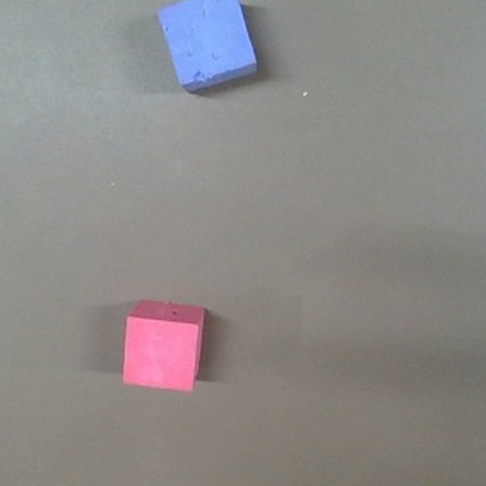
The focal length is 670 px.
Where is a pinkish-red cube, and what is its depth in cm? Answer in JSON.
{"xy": [163, 348], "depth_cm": 55.1}
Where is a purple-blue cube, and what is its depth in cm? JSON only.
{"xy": [207, 38], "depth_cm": 49.9}
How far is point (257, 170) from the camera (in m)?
0.57
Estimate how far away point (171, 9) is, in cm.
49.3
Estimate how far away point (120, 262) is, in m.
0.59
